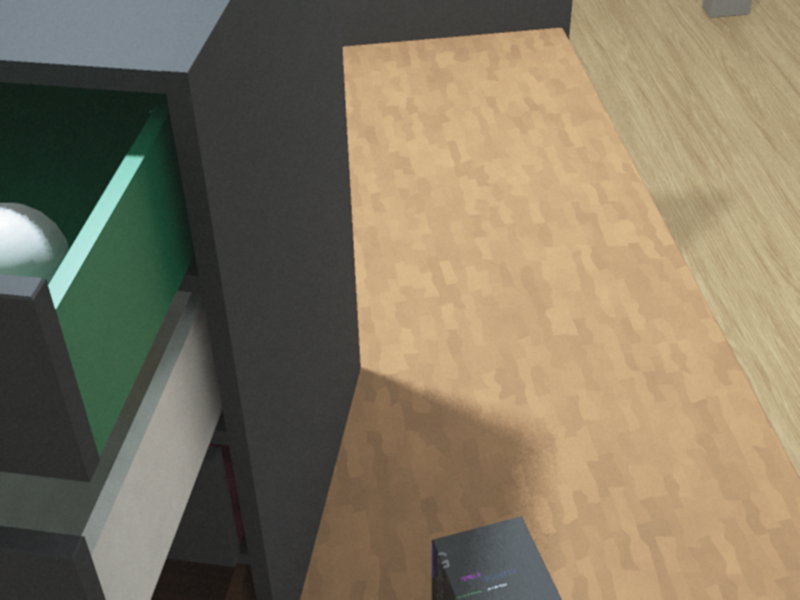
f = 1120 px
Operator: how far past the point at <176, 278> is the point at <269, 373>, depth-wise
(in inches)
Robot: about 5.0 inches
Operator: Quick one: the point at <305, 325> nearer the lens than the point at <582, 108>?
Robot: yes
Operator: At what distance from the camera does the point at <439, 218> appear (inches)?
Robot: about 46.5 inches
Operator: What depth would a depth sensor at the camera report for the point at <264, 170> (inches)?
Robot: about 24.4 inches
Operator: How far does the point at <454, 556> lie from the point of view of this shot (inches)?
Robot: about 30.1 inches
